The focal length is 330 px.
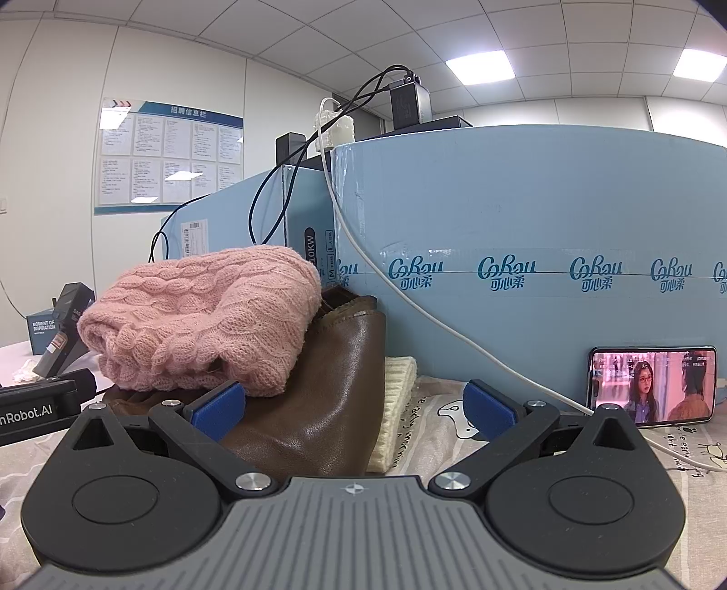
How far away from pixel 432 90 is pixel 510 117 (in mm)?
984

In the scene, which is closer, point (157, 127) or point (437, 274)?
point (437, 274)

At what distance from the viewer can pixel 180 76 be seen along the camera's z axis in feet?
5.983

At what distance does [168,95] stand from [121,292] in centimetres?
235.1

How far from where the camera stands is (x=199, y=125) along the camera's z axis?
204.8cm

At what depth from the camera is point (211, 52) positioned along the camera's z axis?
1.977 meters

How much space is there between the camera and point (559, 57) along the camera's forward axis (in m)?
2.056

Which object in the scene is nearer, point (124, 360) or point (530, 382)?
point (124, 360)

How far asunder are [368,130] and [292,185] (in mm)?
3873

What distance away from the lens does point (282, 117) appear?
267.7cm

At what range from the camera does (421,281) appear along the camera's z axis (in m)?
0.312

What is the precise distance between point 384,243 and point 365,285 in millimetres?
46

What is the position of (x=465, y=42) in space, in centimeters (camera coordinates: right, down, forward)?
(95.6, -219.2, 213.8)

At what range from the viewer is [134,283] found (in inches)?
10.82

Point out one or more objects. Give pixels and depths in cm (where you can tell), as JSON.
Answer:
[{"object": "brown garment", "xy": [318, 400], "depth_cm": 21.9}, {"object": "phone", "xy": [652, 386]}, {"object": "sweater", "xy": [205, 322], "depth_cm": 22.3}]

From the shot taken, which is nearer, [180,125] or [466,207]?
[466,207]

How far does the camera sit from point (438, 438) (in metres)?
0.229

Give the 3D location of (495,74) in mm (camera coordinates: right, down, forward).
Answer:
(1430, -2276, 2617)
